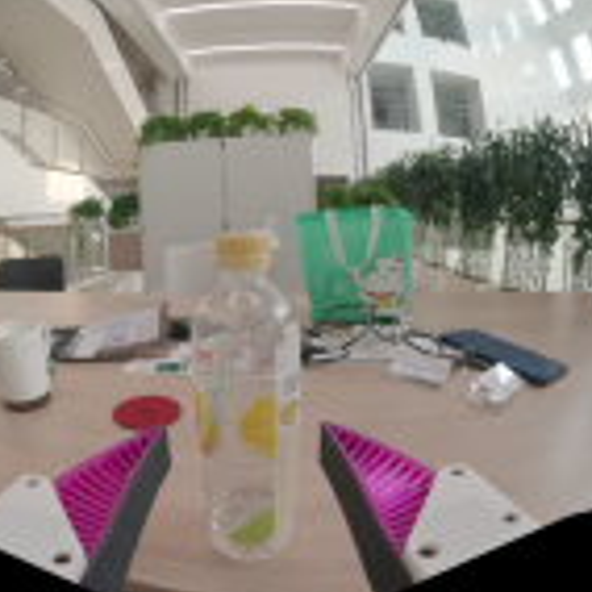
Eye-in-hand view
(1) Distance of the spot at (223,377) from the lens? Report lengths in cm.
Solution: 18.3
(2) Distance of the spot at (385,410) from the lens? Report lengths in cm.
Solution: 43.6
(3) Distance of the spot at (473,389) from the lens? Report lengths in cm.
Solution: 45.5
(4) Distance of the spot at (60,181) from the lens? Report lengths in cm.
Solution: 454.5
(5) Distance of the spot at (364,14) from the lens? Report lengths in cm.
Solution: 559.9
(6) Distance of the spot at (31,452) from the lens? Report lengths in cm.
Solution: 28.8
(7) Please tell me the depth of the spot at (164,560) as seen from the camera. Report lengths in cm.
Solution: 19.7
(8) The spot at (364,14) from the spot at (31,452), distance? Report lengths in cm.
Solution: 807.7
